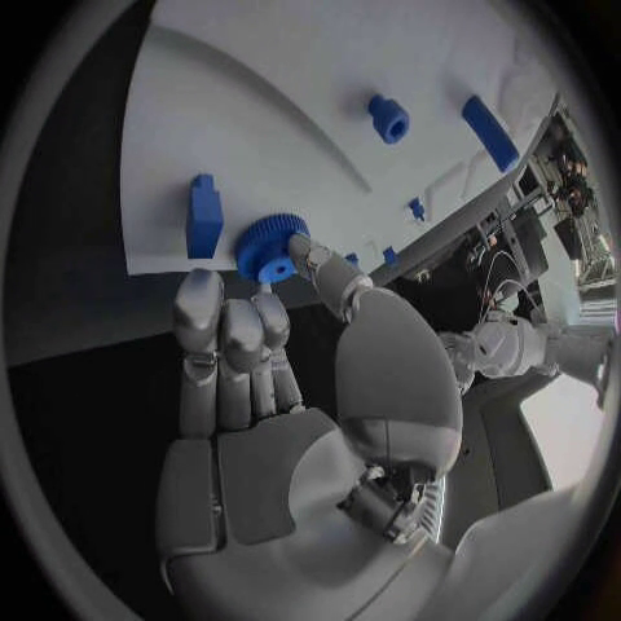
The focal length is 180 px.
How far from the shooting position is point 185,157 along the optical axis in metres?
0.051

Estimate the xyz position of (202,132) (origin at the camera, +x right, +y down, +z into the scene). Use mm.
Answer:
(-40, -55, 47)

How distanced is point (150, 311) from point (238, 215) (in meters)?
0.127

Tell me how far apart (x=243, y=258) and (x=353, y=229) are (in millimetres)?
118

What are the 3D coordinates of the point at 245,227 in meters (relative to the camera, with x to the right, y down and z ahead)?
(-0.040, -0.044, 0.106)

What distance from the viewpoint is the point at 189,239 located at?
62 millimetres

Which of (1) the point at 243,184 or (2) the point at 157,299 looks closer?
(1) the point at 243,184

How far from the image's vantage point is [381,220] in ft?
0.577

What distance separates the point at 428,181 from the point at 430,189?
0.013 m

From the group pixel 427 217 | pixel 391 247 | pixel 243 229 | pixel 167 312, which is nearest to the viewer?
pixel 243 229

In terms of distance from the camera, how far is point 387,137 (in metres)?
0.049

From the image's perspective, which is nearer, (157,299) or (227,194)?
(227,194)

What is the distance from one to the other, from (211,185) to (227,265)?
0.077 meters

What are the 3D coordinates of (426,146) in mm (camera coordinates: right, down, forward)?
(91, -99, 90)

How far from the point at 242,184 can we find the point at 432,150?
5.68 inches

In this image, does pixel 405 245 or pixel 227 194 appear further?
pixel 405 245

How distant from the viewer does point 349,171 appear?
0.100 metres

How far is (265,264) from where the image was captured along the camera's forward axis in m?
0.117

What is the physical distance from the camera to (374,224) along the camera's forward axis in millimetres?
180

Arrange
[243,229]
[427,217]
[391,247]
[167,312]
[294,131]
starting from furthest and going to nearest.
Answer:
1. [391,247]
2. [427,217]
3. [167,312]
4. [243,229]
5. [294,131]

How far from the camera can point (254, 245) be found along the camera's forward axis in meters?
0.107

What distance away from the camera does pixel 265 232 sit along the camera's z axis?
0.104 meters

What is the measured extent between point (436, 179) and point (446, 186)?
23 millimetres
